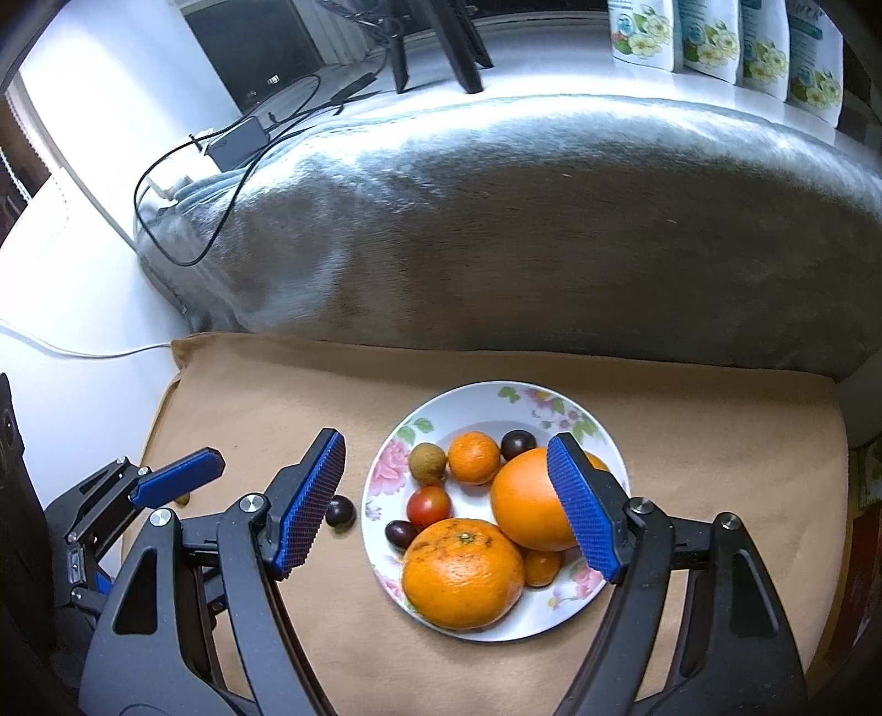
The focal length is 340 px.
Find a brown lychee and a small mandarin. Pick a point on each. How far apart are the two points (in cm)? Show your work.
Brown lychee: at (426, 460), depth ≈ 22.0 cm
Small mandarin: at (473, 457), depth ≈ 21.5 cm
Offset in the image plane ≈ 3.1 cm
Depth offset = 22.0 - 21.5 = 0.5 cm
Total distance = sqrt(offset in the image plane^2 + depth offset^2) = sqrt(3.1^2 + 0.5^2) = 3.1 cm
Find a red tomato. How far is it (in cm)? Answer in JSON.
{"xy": [429, 505], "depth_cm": 21.0}
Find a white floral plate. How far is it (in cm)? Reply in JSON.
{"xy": [570, 608], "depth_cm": 14.9}
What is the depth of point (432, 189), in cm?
15.3
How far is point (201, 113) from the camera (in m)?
0.350
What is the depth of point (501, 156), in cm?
13.2
